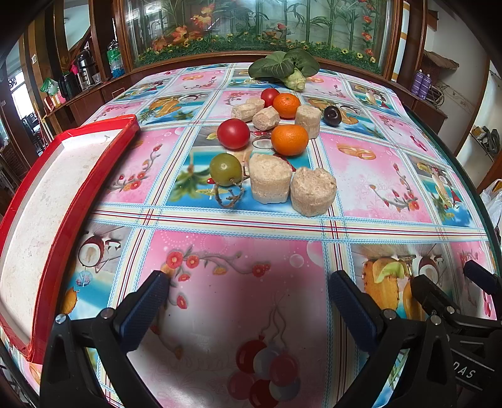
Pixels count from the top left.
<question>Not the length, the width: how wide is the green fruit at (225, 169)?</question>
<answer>24 mm.</answer>
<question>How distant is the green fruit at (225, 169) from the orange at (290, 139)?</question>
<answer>64 mm.</answer>
